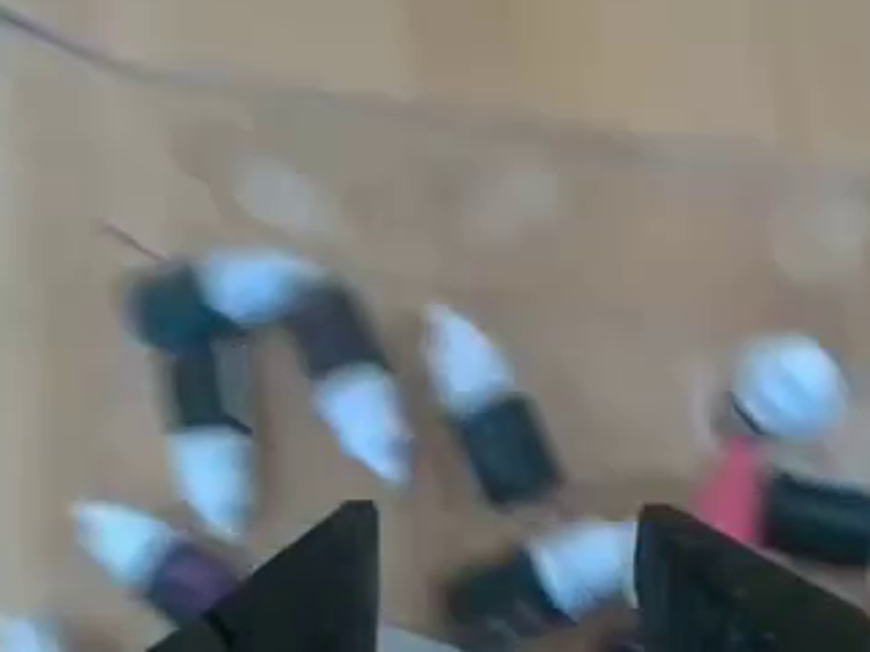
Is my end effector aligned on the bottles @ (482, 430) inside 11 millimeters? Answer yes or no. No.
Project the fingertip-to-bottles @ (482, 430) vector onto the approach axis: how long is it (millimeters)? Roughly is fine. 95 millimeters.
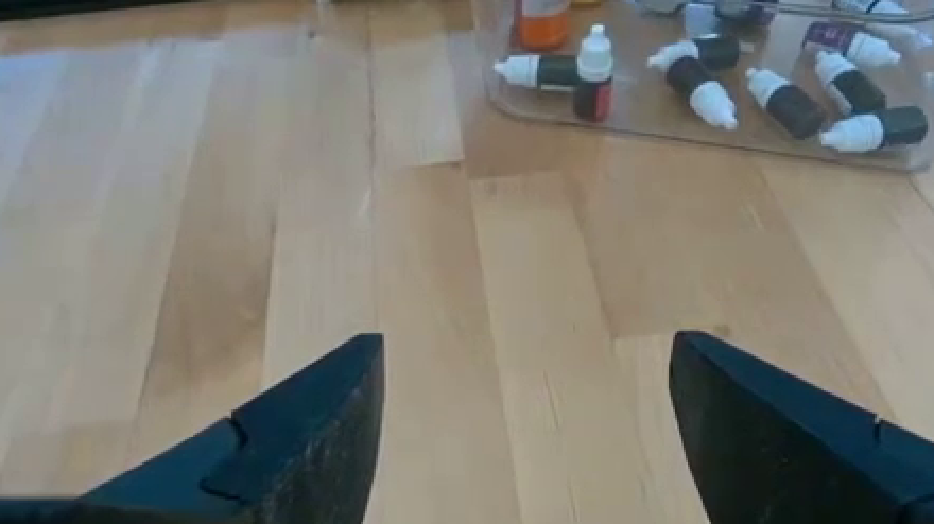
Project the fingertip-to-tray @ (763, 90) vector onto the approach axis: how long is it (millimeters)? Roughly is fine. 227 millimeters.
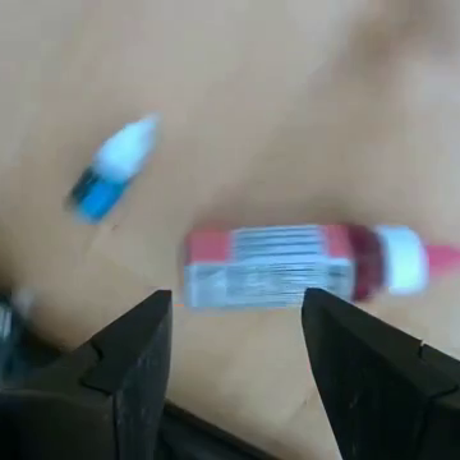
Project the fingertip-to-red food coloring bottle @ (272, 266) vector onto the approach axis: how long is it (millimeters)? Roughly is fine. 60 millimeters.
